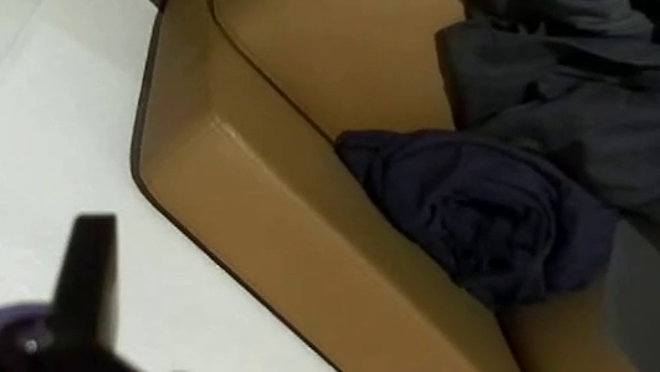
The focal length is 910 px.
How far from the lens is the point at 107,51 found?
1.032 meters

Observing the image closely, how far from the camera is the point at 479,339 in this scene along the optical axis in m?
0.963

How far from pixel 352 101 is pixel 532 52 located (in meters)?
0.202

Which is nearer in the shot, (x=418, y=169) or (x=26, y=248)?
(x=26, y=248)

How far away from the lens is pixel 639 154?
3.015 ft

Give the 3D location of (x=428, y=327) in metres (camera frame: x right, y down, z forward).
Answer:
(0.087, 0.130, 0.871)

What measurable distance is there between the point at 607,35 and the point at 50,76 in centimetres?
52.5

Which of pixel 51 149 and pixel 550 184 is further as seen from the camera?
pixel 550 184

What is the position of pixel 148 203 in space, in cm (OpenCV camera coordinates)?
(-16.9, 1.6, 83.8)

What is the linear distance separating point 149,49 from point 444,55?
395 mm

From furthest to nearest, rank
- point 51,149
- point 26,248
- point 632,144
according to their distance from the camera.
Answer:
point 632,144, point 51,149, point 26,248

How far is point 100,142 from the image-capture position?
0.849 meters

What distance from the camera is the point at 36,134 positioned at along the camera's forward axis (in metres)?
0.751

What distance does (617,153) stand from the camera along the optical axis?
91.9 cm

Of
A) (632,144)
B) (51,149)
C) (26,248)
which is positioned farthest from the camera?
(632,144)

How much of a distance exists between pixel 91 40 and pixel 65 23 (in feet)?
0.138

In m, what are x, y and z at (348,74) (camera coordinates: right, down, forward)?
(0.019, -0.124, 1.017)

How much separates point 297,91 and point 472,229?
0.242m

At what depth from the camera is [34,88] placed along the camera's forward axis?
80.7cm

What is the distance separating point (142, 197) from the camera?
84.0cm

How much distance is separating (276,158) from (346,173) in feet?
0.614

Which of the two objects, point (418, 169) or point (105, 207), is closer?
point (105, 207)

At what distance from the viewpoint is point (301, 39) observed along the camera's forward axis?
1.002 meters
